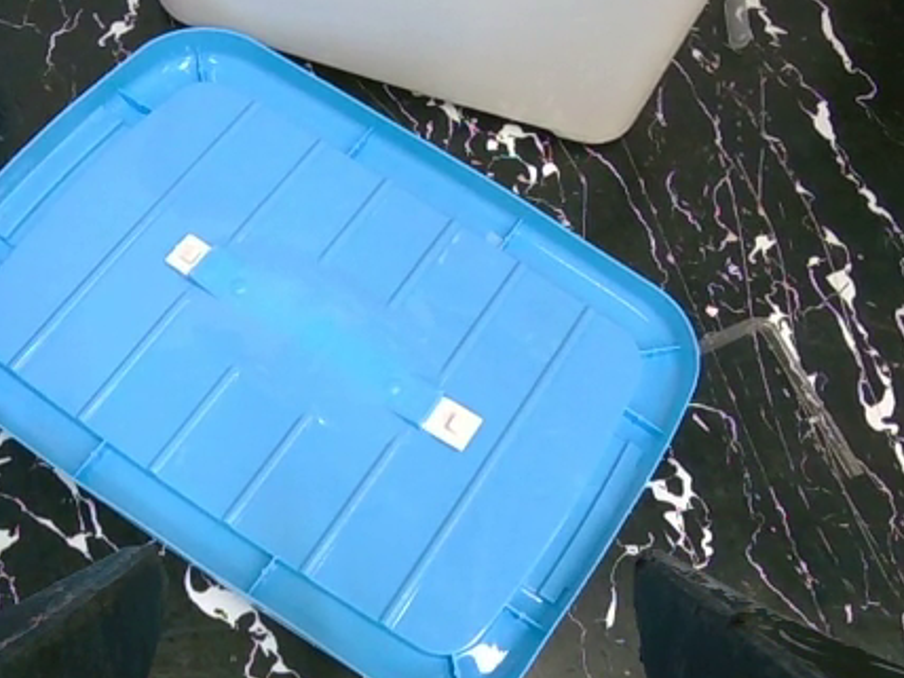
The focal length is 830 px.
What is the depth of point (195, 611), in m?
0.36
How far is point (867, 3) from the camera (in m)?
0.52
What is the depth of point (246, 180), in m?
0.42
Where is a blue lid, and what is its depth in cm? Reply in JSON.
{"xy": [296, 358], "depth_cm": 39.3}
